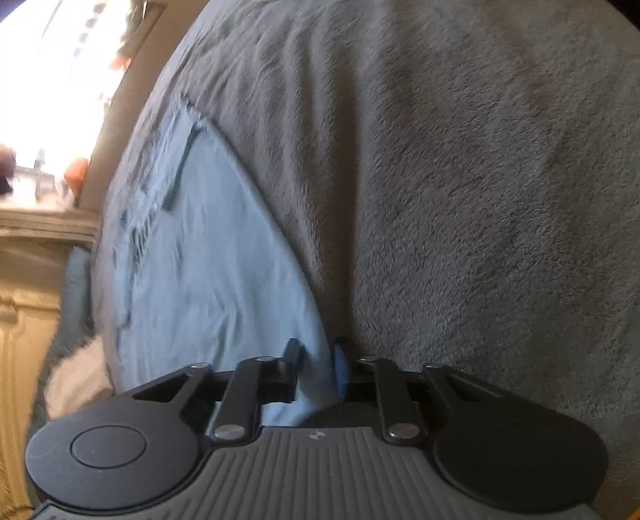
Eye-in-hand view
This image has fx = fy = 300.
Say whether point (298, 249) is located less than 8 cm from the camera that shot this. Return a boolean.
False
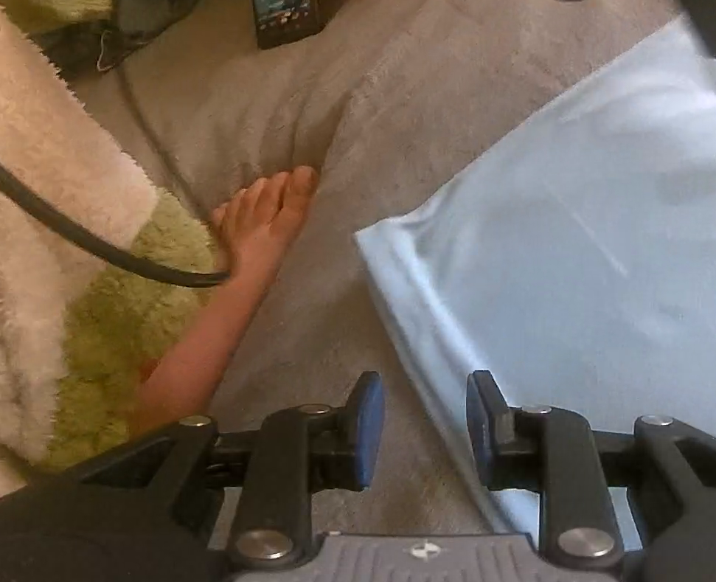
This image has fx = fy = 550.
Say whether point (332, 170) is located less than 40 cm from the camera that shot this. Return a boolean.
True
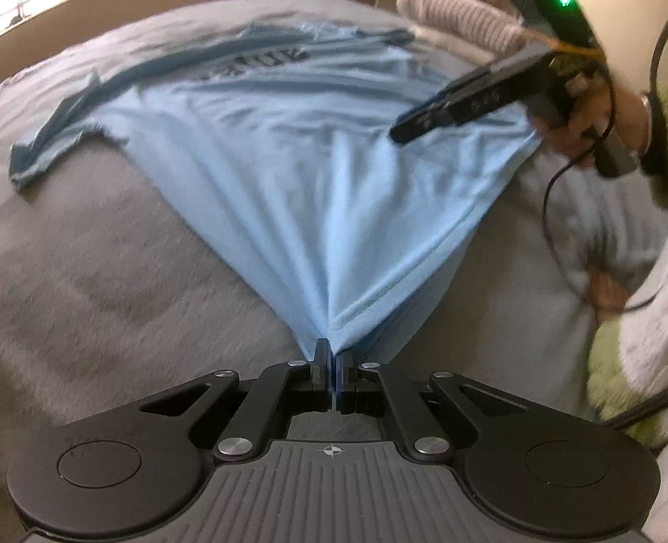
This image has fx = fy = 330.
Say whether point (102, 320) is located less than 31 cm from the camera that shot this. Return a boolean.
True
